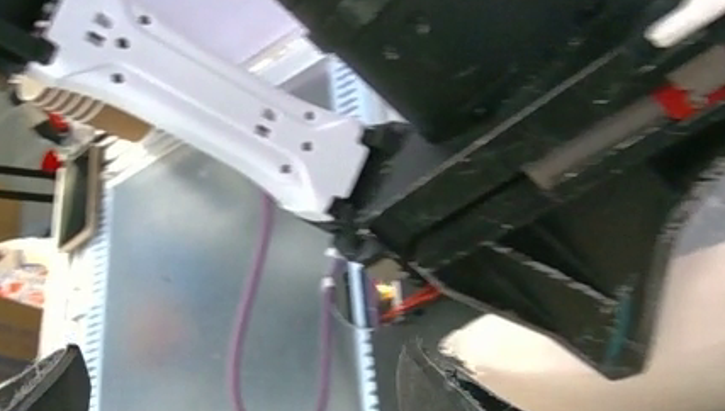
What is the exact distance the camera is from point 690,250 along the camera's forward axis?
0.486 metres

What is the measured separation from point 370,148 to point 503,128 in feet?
1.015

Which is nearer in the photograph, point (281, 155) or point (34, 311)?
point (281, 155)

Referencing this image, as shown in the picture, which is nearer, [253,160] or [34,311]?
[253,160]

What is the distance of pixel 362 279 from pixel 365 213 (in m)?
0.437

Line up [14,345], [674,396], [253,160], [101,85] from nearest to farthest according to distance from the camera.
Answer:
1. [674,396]
2. [101,85]
3. [253,160]
4. [14,345]

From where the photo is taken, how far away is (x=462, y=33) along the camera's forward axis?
0.156 m

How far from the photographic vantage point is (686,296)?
0.243 meters

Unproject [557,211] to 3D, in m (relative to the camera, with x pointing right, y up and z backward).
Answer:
(0.048, -0.002, -0.193)

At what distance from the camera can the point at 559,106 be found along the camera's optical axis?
0.483ft

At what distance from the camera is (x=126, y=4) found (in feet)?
1.312

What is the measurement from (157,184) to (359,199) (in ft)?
1.503

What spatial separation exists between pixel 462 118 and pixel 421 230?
0.035 meters

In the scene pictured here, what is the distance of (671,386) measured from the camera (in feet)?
0.876

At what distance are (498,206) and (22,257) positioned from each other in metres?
2.085

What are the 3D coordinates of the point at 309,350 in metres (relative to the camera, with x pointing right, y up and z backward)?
(-0.046, -0.123, -0.617)

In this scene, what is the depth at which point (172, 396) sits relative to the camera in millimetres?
692

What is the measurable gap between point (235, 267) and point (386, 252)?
0.551 metres

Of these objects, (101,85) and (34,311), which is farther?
(34,311)

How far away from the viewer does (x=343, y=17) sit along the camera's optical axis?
0.159 m

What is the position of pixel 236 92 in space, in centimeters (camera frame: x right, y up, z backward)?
(-7.3, 6.4, -42.4)

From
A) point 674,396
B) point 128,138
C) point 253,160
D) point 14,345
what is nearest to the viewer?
point 674,396

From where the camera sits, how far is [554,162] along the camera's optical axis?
15.7 cm
